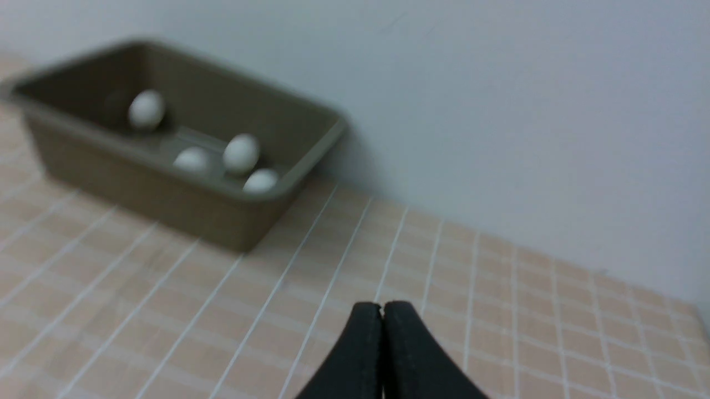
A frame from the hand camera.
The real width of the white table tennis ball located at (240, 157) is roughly 4.3 centimeters.
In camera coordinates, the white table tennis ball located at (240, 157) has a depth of 60.8 centimeters.
